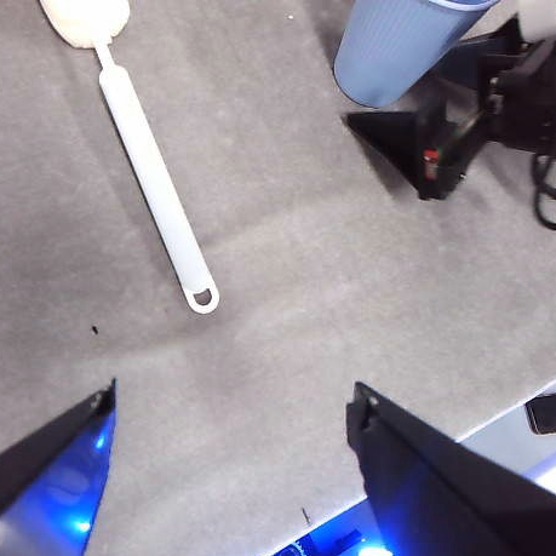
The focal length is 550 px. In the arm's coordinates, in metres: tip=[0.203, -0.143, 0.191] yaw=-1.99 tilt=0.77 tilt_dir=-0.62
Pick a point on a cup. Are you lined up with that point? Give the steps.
Cup: pixel (395, 50)
Going straight down, the gripper lands at: (171, 467)
Error right in the image ≈ 0.133 m
Error up in the image ≈ 0.260 m
Image right, in the arm's axes = (cos(yaw), sin(yaw)) = (cos(-1.99), sin(-1.99)) = (-0.407, -0.913)
Image up, in the arm's axes = (-sin(yaw), cos(yaw)) = (0.913, -0.407)
Move = error right × image right + error up × image up = 0.133 × (-0.407, -0.913) + 0.260 × (0.913, -0.407) = (0.183, -0.227) m
New position = tip + move = (0.203, -0.143) + (0.183, -0.227) = (0.386, -0.370) m
Distance to move = √(0.183² + (-0.227)²) = 0.292 m
Lined up (within 0.02 m)? 0.292 ≥ 0.02, so no
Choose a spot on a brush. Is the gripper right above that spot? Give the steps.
Brush: pixel (154, 170)
Going straight down, the gripper lands at: (171, 467)
Error right in the image ≈ -0.018 m
Error up in the image ≈ 0.171 m
Image right, in the arm's axes = (cos(yaw), sin(yaw)) = (cos(-1.99), sin(-1.99)) = (-0.407, -0.913)
Image up, in the arm's axes = (-sin(yaw), cos(yaw)) = (0.913, -0.407)
Move = error right × image right + error up × image up = -0.018 × (-0.407, -0.913) + 0.171 × (0.913, -0.407) = (0.163, -0.053) m
New position = tip + move = (0.203, -0.143) + (0.163, -0.053) = (0.366, -0.196) m
Distance to move = √(0.163² + (-0.053)²) = 0.171 m
Lined up (within 0.02 m)? 0.171 ≥ 0.02, so no
